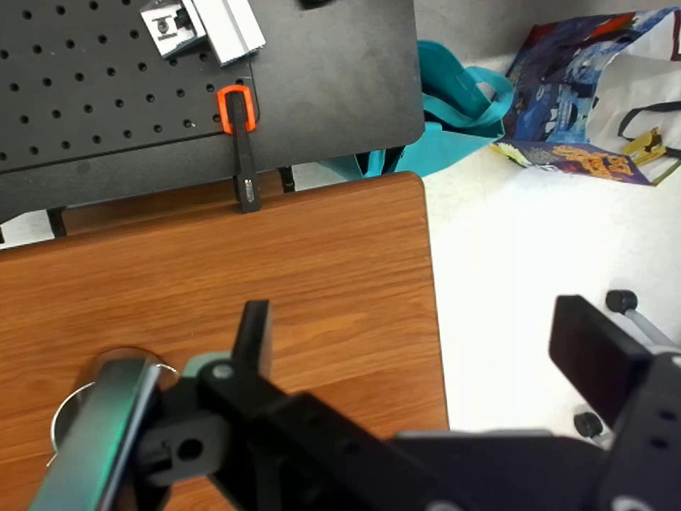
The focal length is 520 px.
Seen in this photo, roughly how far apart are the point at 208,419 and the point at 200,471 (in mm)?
14

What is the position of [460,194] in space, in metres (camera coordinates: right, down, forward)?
(0.293, -0.150, 1.292)

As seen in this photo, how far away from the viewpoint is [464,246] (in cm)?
133.0

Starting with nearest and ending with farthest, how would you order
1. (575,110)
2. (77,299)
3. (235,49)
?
(235,49), (77,299), (575,110)

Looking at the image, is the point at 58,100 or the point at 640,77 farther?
the point at 640,77

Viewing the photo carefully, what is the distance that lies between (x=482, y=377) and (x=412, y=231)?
1068mm

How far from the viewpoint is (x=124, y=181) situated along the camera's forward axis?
44.7cm

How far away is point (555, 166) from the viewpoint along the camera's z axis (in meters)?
1.171

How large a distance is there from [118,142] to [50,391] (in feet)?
0.760

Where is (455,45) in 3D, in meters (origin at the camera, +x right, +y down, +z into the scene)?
(0.259, -0.477, 1.190)

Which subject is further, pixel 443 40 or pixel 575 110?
pixel 443 40

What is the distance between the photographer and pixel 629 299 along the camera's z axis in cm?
142.0

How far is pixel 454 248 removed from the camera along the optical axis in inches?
52.21

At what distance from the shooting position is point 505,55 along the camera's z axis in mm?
1219

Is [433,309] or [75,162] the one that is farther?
[433,309]

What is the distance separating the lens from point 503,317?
55.40 inches

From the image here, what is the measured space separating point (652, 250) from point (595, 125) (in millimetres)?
546

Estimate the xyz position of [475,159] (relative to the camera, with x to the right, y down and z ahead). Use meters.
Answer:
(0.327, -0.234, 1.277)

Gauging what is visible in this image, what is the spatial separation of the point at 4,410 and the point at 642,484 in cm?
52.4

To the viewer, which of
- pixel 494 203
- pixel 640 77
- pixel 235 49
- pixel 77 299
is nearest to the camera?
pixel 235 49

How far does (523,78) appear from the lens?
1.132 m

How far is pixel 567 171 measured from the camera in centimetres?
116.6

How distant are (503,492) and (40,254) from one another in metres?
0.447
